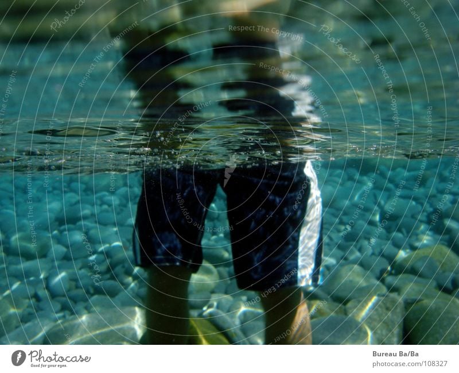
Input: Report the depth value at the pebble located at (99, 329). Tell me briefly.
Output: The pebble located at (99, 329) lies at roughly 119.4 centimetres from the camera.
